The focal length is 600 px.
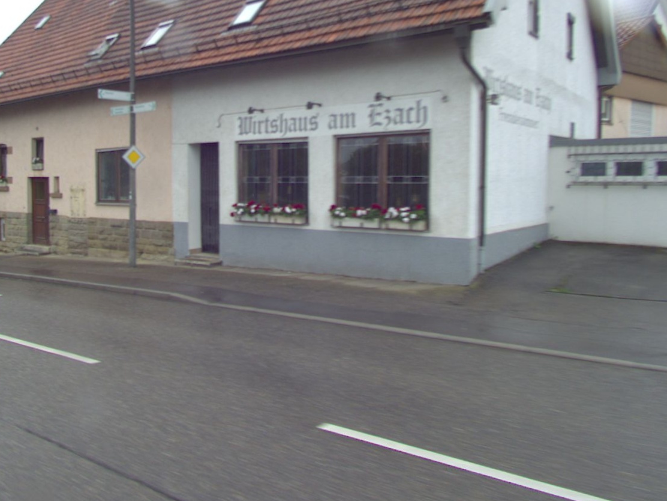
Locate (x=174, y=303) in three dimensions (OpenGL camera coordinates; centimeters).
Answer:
(-274, -90, -1014)

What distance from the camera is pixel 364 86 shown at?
11.5m

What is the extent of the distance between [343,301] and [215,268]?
15.8ft

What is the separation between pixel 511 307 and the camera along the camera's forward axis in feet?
30.4

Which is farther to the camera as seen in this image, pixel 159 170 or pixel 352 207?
pixel 159 170

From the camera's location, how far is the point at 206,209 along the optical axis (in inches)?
613

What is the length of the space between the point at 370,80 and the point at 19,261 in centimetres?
1228

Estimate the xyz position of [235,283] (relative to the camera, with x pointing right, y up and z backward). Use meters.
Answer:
(-1.91, -0.62, -11.55)

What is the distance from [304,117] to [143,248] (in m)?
5.91

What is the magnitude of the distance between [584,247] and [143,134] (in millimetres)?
10821

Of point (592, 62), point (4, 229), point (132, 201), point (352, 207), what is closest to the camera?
point (352, 207)

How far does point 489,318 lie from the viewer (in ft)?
35.3

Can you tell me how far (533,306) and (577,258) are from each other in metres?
6.01

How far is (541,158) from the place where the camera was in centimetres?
1406

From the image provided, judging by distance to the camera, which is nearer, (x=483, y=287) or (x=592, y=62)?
(x=483, y=287)

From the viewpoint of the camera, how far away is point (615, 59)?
18168mm

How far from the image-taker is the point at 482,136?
35.7 ft

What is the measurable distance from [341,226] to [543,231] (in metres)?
5.05

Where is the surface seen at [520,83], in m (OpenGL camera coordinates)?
(3.68, 3.26, -12.57)

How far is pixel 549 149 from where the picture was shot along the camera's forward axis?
1455cm

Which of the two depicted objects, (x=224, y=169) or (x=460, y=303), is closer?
(x=460, y=303)

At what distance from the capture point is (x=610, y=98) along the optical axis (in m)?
19.6

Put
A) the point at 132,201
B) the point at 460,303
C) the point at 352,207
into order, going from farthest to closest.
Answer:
the point at 132,201
the point at 352,207
the point at 460,303
